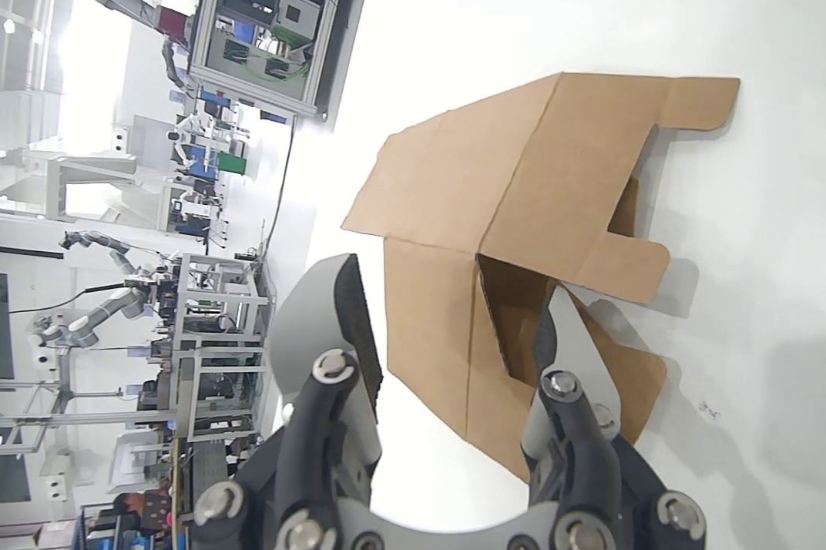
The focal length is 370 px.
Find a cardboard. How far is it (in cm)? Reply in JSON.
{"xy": [504, 195], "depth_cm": 14.1}
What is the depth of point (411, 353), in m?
0.184
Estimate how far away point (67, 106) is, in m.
5.759
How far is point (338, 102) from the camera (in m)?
2.564
